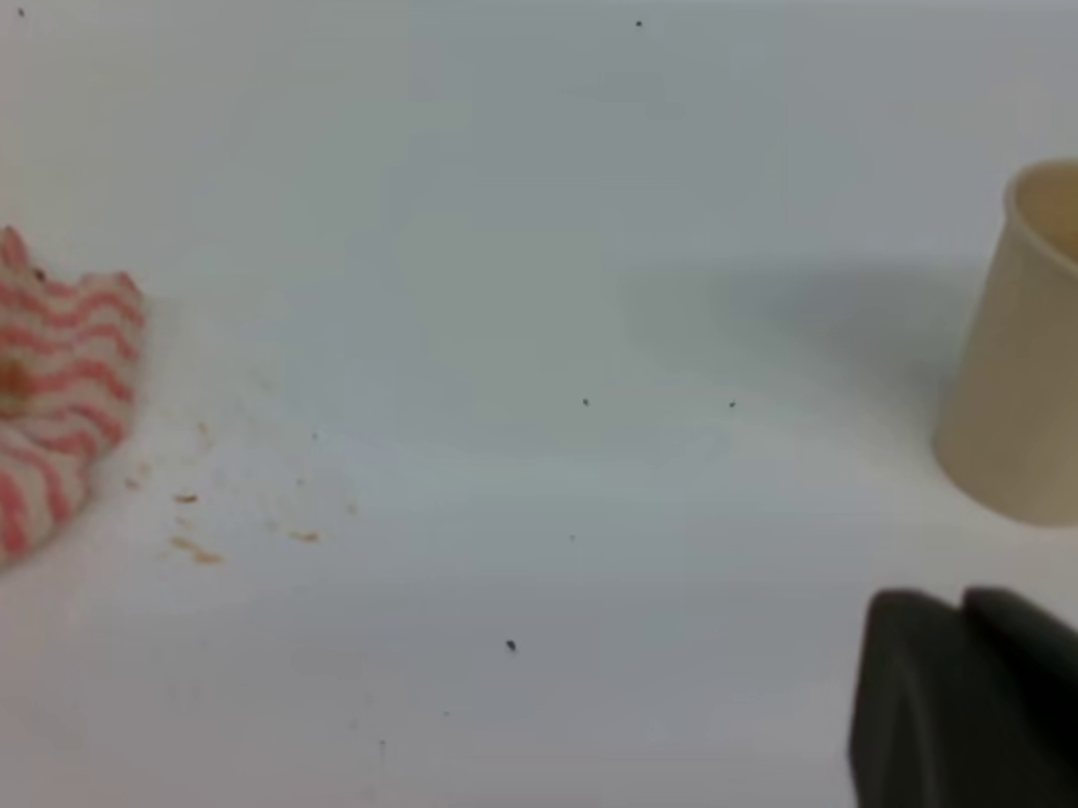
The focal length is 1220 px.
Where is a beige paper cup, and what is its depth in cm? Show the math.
Position in the image: (1044, 349)
Opposite edges: (1023, 171), (1023, 522)
Size in the image = 522 - 171 = 351 px
True size ≈ 10.4 cm
Distance = focal length × true size / size in the image = 1220 × 10.4 / 351 = 36.1 cm
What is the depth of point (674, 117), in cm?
53.0
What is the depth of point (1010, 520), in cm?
36.9
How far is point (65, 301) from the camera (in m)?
0.36
